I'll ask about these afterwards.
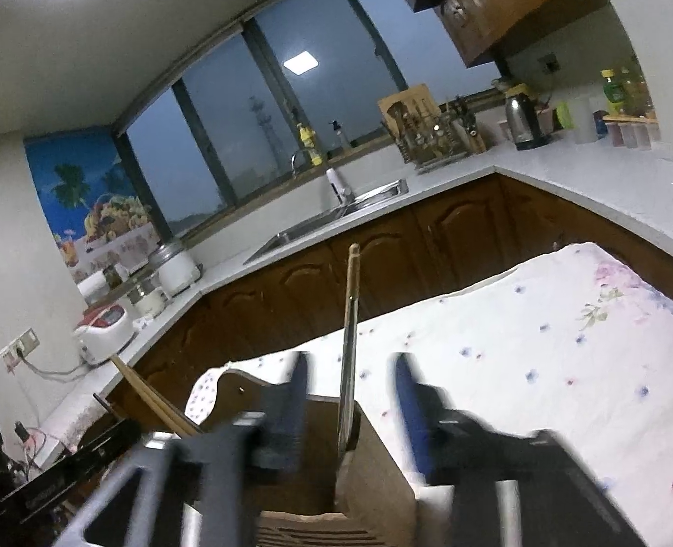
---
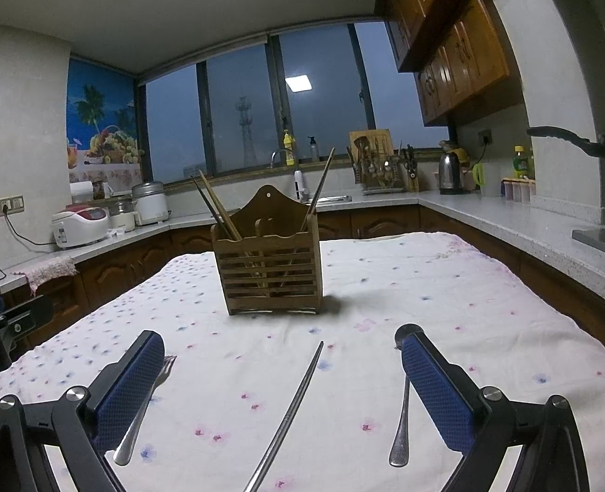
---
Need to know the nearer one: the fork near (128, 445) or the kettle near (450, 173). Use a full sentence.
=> The fork near (128, 445) and the kettle near (450, 173) differ in depth, and the closer of them is the fork.
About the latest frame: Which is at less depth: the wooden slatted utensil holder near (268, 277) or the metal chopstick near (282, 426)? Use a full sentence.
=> Comparing the wooden slatted utensil holder near (268, 277) and the metal chopstick near (282, 426), the smaller distance from the camera belongs to the metal chopstick.
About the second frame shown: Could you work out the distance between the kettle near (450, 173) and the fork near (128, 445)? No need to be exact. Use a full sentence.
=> The distance of the kettle near (450, 173) from the fork near (128, 445) is about 1.62 meters.
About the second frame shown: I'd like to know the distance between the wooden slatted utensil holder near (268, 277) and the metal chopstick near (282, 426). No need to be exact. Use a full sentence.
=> Taking depth into account, the wooden slatted utensil holder near (268, 277) and the metal chopstick near (282, 426) are 0.23 meters apart.
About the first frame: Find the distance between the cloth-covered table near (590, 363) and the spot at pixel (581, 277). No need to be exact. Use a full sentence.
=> The spot at pixel (581, 277) lies at a distance from the cloth-covered table near (590, 363) of about 0.16 meters.
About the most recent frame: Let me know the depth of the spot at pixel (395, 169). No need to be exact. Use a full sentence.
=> The estimated depth of the spot at pixel (395, 169) from the camera is 1.74 meters.
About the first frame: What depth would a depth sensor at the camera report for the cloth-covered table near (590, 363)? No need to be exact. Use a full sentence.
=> The estimated depth of the cloth-covered table near (590, 363) from the camera is 0.22 meters.
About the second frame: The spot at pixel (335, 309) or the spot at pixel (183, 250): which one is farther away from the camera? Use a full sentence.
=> Of the spot at pixel (335, 309) and the spot at pixel (183, 250), the more remote from the camera is the spot at pixel (183, 250).
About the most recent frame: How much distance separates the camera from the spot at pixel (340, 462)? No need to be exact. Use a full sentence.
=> The estimated depth of the spot at pixel (340, 462) from the camera is 0.16 meters.
